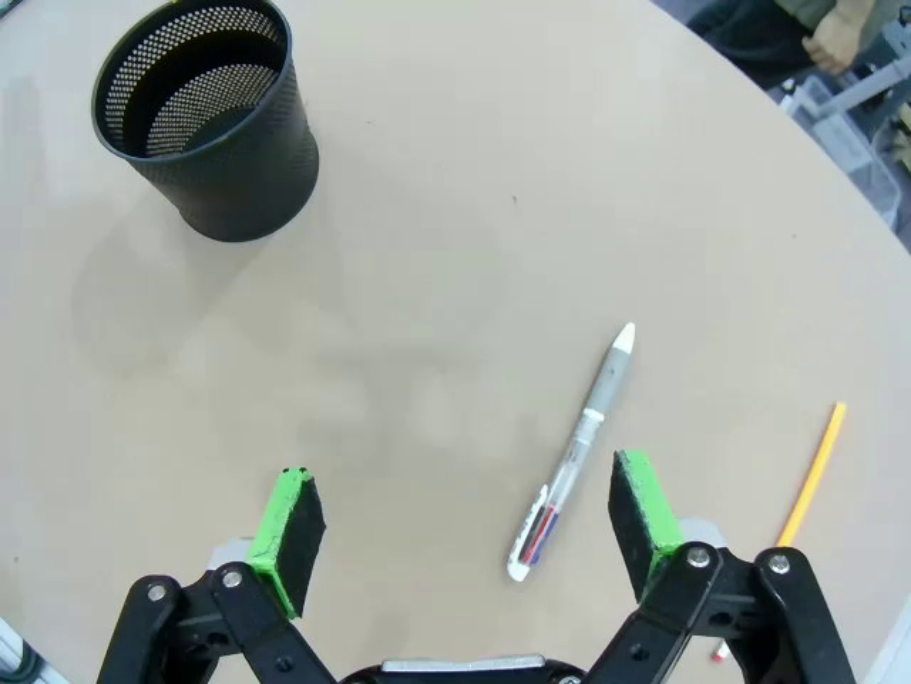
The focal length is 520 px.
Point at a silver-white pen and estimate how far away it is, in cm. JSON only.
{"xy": [575, 455], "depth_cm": 25.2}
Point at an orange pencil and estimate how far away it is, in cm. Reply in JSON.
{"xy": [814, 475], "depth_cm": 27.4}
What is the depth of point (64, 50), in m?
0.231
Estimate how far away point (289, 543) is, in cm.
10.7
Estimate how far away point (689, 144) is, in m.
0.284
